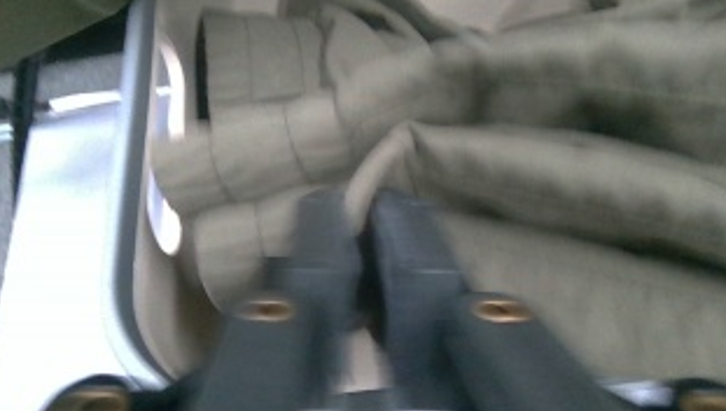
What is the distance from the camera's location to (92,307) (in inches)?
8.02

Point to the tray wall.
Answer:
(131, 171)

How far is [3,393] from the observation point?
0.186m

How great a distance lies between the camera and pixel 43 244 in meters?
0.218

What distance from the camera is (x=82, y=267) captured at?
0.212 m

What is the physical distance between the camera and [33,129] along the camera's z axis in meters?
0.250

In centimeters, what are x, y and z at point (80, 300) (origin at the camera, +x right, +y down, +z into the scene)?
(-12.1, 4.0, 20.5)

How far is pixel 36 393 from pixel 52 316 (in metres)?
0.031

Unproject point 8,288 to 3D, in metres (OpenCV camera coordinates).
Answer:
(-0.156, 0.036, 0.207)

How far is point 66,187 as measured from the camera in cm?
23.2

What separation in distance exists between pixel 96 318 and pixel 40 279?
0.115ft

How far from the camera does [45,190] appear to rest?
0.232 m

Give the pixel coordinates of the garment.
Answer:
(580,87)

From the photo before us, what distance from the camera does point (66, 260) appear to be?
8.43 inches
